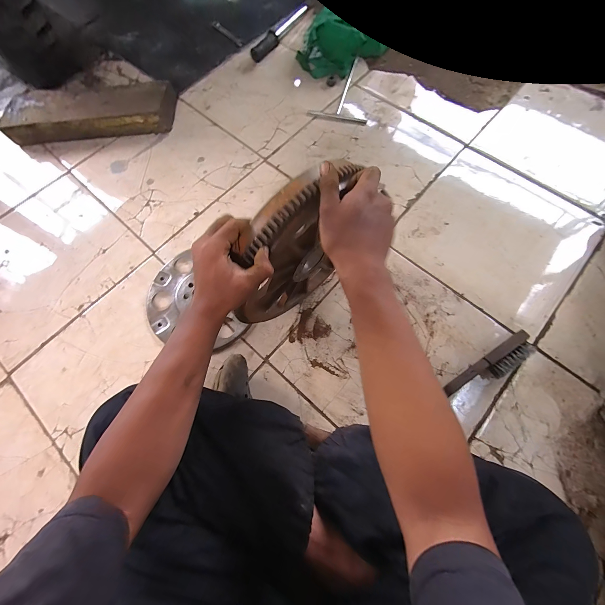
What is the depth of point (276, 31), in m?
0.904
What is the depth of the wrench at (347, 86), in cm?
84.5
